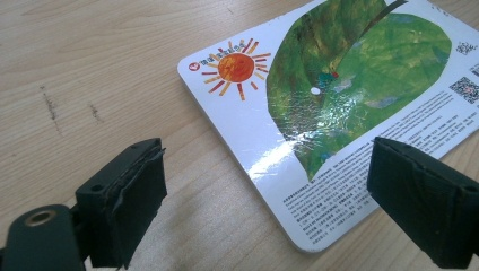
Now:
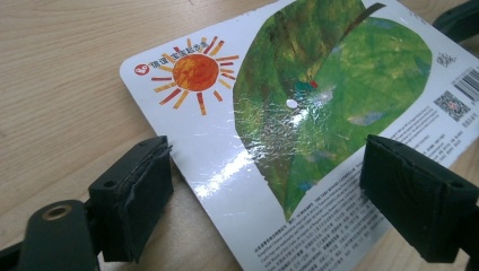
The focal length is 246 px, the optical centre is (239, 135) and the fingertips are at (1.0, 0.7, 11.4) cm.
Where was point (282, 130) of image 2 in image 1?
[307, 112]
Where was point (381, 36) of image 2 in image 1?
[400, 30]
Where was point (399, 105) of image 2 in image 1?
[414, 90]
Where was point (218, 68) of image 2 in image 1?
[254, 63]
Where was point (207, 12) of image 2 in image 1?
[245, 19]
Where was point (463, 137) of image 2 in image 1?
[476, 117]
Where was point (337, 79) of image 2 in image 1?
[356, 70]
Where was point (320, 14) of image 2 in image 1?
[343, 14]
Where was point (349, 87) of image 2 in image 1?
[367, 76]
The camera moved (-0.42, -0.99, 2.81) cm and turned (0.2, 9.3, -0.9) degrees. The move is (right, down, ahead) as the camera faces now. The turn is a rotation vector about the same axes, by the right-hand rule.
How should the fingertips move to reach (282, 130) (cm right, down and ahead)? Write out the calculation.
Same point in image 1: (307, 112)
Lens distortion: small
Without the rotation = (307, 112) rotated by (-0.2, -9.3, 0.9) degrees = (266, 114)
Shift in x = 266 − 282 = -16 px
Pixels from centre = 266 − 239 = 27 px
Depth = (focal length × move right − pixels from centre × move ahead) ÷ shift = (246 × (-0.42) − 27 × 2.81) ÷ (-16) = (-103.32 − 75.87) ÷ (-16) = -179.19 ÷ (-16) = 11.2 cm
Right of the camera = (x − centre x) × depth ÷ focal length = (282 − 239) × 11.2 ÷ 246 = 2.0 cm
Down from the camera = (y − centre y) × depth ÷ focal length = (130 − 135) × 11.2 ÷ 246 = -0.2 cm
From the fingertips = (right, down, depth) − fingertips = (2.0, -0.2, 11.2) − (1.0, 0.7, 11.4) = (1.0, -0.9, -0.2) cm
Would closing now pinch that exact spot? yes
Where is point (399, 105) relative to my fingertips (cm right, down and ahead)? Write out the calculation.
Same point in image 1: (414, 90)
Lens distortion: small
Without the rotation = (414, 90) rotated by (-0.2, -9.3, 0.9) degrees = (360, 97)
Shift in x = 360 − 399 = -39 px
Pixels from centre = 360 − 239 = 121 px
Depth = (focal length × move right − pixels from centre × move ahead) ÷ shift = (246 × (-0.42) − 121 × 2.81) ÷ (-39) = (-103.32 − 340.01) ÷ (-39) = -443.33 ÷ (-39) = 11.4 cm
Right of the camera = (x − centre x) × depth ÷ focal length = (399 − 239) × 11.4 ÷ 246 = 7.4 cm
Down from the camera = (y − centre y) × depth ÷ focal length = (105 − 135) × 11.4 ÷ 246 = -1.4 cm
From the fingertips = (right, down, depth) − fingertips = (7.4, -1.4, 11.4) − (1.0, 0.7, 11.4) = (6.4, -2.1, 0.0) cm
Would closing now pinch that exact spot? no
